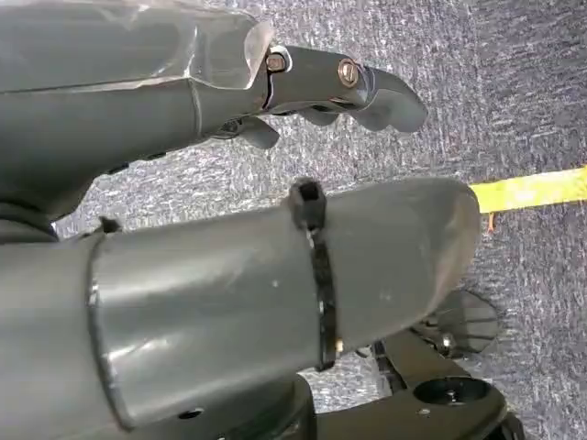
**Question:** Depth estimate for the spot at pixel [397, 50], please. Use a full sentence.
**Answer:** From the lens, the spot at pixel [397, 50] is about 62 cm away.

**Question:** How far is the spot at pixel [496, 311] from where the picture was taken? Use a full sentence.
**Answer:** The spot at pixel [496, 311] lies at roughly 54 cm from the camera.

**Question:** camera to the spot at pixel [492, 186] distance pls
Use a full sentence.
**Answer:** The z-distance from the camera to the spot at pixel [492, 186] is 55 cm.

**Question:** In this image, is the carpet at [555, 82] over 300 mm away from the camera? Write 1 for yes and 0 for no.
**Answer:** 1

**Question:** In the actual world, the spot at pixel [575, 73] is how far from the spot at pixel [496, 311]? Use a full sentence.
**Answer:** The estimated distance from the spot at pixel [496, 311] to the spot at pixel [575, 73] is 34 cm.

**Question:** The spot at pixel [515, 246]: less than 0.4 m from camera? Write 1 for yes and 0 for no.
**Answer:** 0

